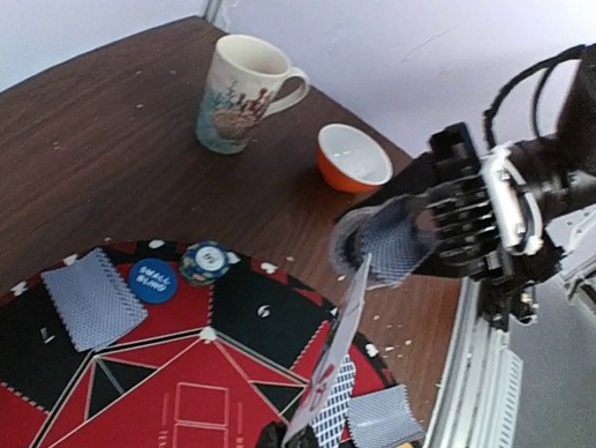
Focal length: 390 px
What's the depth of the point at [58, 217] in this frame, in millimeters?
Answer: 350 millimeters.
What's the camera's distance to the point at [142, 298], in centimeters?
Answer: 33.9 centimeters.
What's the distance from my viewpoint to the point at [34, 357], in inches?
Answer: 10.4 inches.
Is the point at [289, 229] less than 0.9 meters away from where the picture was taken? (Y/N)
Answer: Y.
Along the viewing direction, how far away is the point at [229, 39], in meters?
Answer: 0.430 meters.
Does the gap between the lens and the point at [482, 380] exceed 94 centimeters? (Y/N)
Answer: N.
